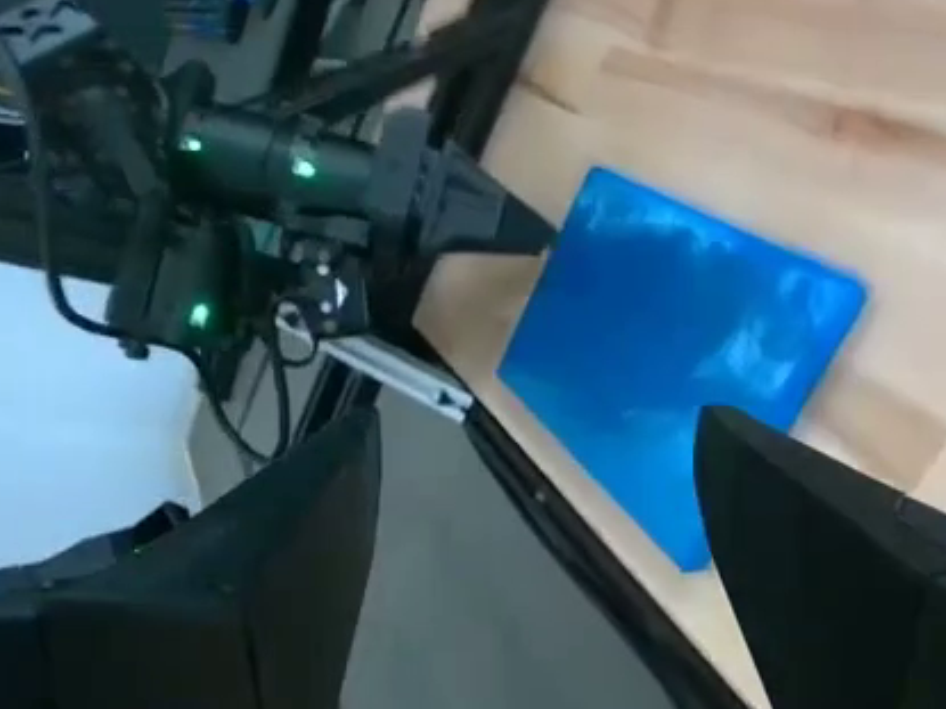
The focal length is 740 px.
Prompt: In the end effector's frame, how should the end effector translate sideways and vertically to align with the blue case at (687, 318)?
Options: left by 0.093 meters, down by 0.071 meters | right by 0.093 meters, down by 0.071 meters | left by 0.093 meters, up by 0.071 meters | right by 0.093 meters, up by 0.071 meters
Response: right by 0.093 meters, down by 0.071 meters

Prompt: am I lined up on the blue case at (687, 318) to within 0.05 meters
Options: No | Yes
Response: No

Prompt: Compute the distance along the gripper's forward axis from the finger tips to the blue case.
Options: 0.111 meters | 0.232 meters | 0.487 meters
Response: 0.232 meters

